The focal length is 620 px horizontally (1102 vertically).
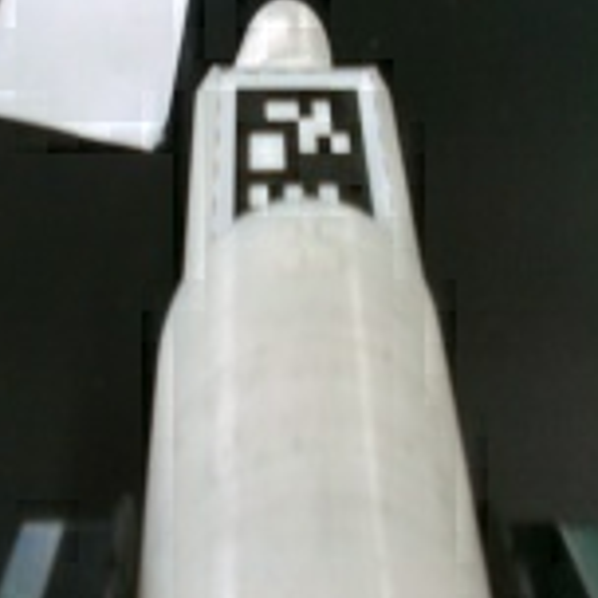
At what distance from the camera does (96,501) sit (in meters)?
0.12

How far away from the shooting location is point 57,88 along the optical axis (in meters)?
0.15

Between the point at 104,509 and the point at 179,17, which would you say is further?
the point at 179,17

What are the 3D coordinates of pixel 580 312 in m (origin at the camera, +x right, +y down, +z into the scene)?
(0.063, 0.002, 0.142)

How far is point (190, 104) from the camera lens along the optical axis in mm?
155

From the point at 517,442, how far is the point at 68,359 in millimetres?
92

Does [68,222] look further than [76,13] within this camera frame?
No

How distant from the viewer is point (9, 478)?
0.387 ft

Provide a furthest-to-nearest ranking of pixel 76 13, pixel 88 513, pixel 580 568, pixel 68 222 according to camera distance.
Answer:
pixel 76 13
pixel 68 222
pixel 88 513
pixel 580 568

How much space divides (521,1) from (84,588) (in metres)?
0.15

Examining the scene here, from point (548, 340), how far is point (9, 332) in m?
0.12

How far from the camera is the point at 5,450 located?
0.392 feet

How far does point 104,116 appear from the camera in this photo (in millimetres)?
151

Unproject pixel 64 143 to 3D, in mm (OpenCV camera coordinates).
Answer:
(-56, -21, 147)

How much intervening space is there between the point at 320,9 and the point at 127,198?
6.3 centimetres

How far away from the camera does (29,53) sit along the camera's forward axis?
0.511ft

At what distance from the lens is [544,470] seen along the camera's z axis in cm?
12.8

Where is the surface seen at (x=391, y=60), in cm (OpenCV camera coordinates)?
(2.5, -3.6, 16.6)

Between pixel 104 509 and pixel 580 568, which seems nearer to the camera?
pixel 580 568

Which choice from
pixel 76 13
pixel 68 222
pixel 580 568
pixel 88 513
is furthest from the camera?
pixel 76 13

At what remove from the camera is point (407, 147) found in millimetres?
156

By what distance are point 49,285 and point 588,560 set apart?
0.11 m

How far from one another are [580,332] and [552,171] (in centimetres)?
2.7
